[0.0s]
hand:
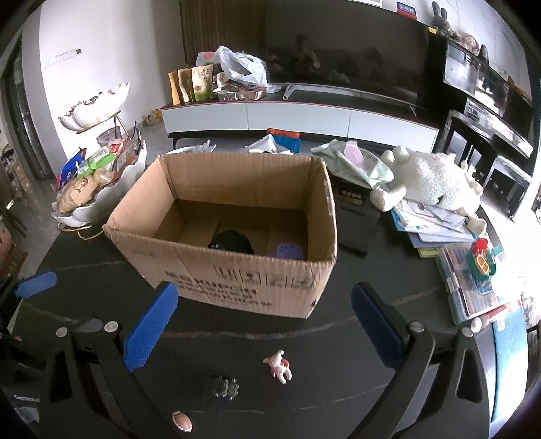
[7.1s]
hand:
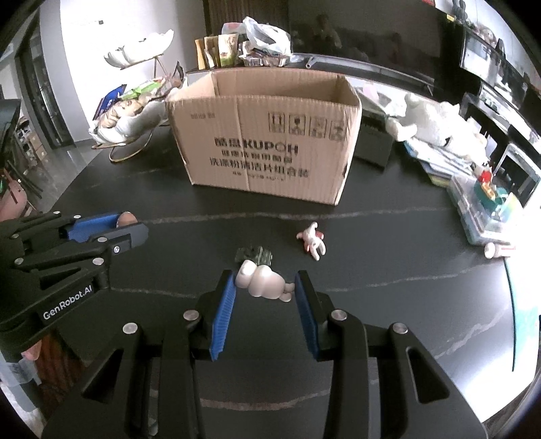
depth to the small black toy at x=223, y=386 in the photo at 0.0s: 17.0 cm.
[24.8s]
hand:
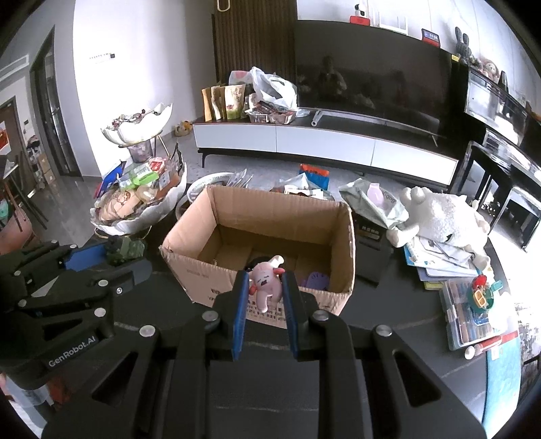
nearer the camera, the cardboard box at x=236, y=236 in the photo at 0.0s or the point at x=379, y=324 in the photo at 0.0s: The point at x=379, y=324 in the photo at 0.0s.
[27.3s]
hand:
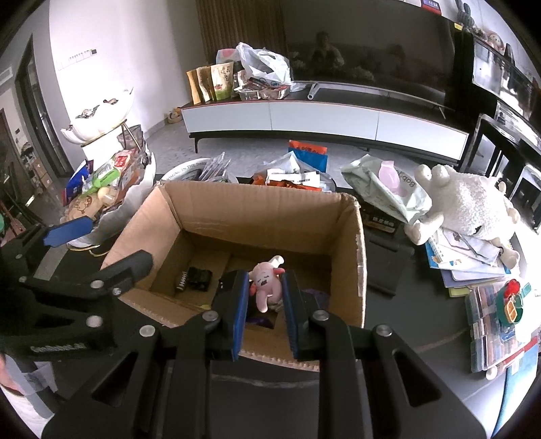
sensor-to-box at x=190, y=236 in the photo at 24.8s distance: 29.7 cm.
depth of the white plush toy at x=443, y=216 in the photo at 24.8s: 32.1 cm.
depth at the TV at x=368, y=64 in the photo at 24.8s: 98.5 cm.
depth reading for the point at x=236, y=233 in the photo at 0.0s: 28.4 cm.
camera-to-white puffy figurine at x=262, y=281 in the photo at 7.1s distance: 11.2 cm.
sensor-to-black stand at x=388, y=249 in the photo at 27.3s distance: 26.1 cm.
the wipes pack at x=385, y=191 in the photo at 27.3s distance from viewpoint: 25.7 cm.
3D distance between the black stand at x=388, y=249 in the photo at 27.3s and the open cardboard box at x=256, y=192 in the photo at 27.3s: 20.7 cm.
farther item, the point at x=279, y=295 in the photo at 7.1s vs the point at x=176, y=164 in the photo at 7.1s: The point at x=176, y=164 in the photo at 7.1s.
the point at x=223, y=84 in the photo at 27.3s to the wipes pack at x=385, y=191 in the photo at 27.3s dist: 133.1 cm.
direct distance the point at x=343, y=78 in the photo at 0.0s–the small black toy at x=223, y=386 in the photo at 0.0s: 161.5 cm.
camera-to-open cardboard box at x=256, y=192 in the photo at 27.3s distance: 20.7 cm.
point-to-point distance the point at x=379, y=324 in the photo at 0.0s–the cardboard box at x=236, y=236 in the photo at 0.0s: 22.7 cm.
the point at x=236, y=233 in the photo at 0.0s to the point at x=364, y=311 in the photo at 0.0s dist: 21.8 cm.
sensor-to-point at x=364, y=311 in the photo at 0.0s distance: 8.7 cm.
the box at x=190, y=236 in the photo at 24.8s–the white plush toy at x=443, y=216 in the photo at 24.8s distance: 49.2 cm.
